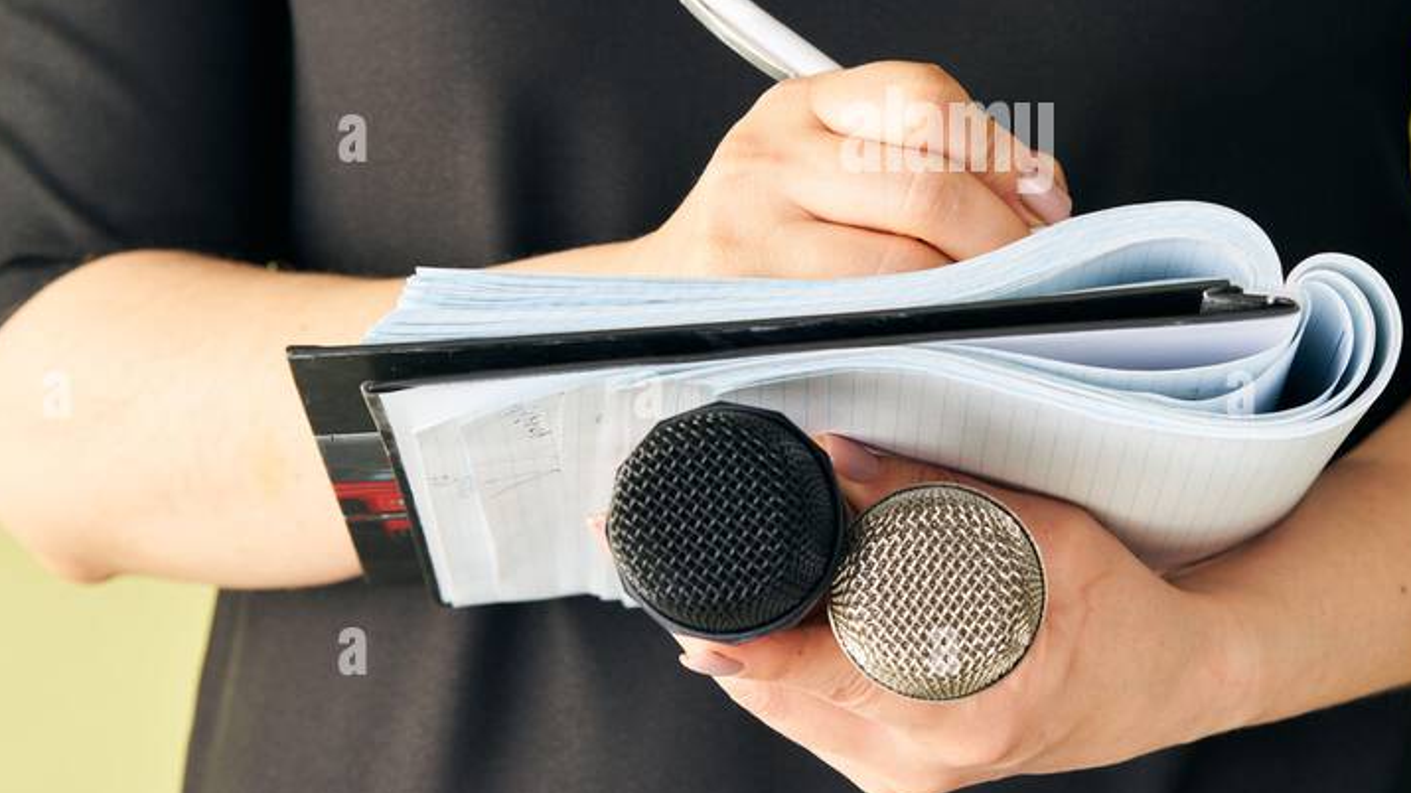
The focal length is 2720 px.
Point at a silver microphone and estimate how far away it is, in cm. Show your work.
Position in the image: (938, 590)
Edge pixels: (877, 681), (997, 504)
Apparent size = √((997 - 877)² + (681 - 504)²) = 214 px
True size ≈ 5.3 cm
Distance = focal length · true size / apparent size = 2720 · 5.3 / 214 = 67.4 cm
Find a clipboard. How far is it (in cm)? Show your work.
Position in the image: (405, 365)
Edge pixels: (320, 442), (1281, 296)
Apparent size = √((1281 - 320)² + (442 - 296)²) = 972 px
True size ≈ 23.8 cm
Distance = focal length · true size / apparent size = 2720 · 23.8 / 972 = 66.6 cm
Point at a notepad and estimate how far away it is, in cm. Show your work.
Position in the image: (922, 401)
Edge pixels: (391, 432), (1400, 356)
Apparent size = √((1400 - 391)² + (432 - 356)²) = 1012 px
True size ≈ 26.0 cm
Distance = focal length · true size / apparent size = 2720 · 26.0 / 1012 = 69.9 cm
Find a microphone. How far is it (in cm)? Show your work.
Position in the image: (727, 521)
Edge pixels: (642, 436), (812, 606)
Apparent size = √((812 - 642)² + (606 - 436)²) = 240 px
True size ≈ 5.7 cm
Distance = focal length · true size / apparent size = 2720 · 5.7 / 240 = 64.6 cm
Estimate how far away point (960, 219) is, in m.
0.734
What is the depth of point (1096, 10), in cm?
90.9
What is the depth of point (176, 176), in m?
0.914
